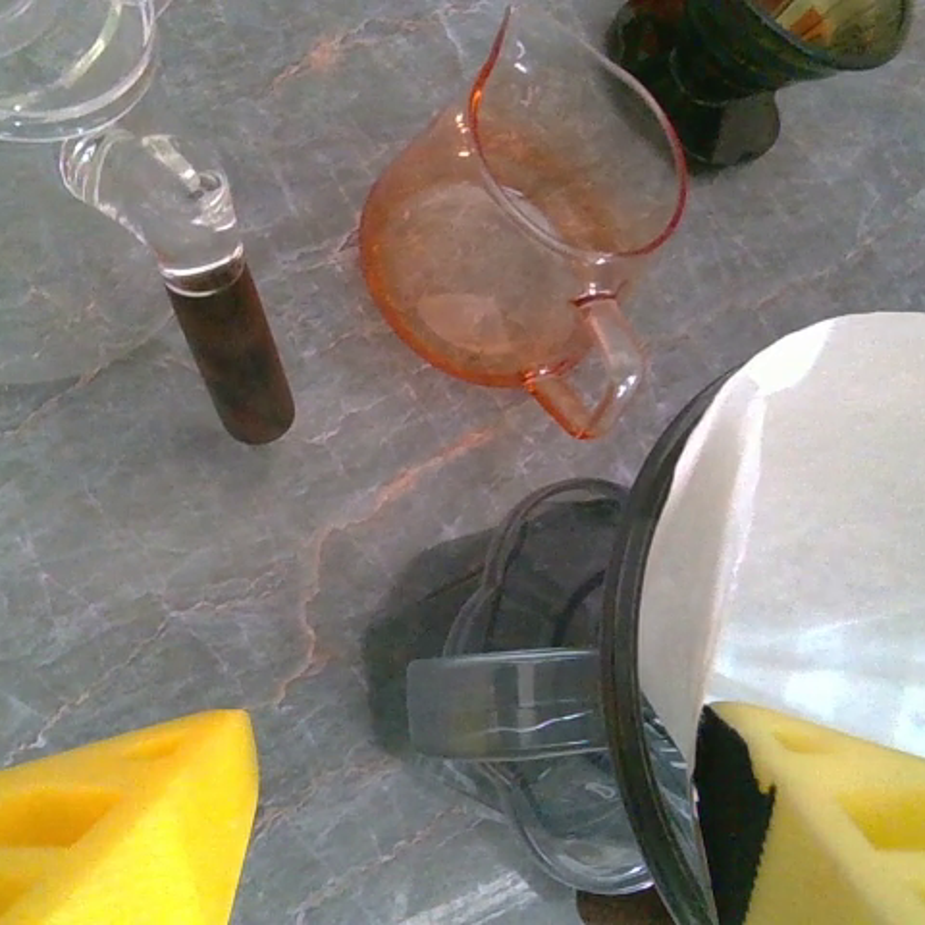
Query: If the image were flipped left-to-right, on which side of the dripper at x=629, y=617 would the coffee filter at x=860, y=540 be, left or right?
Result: left
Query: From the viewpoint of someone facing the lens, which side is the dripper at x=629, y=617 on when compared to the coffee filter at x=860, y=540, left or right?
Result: right
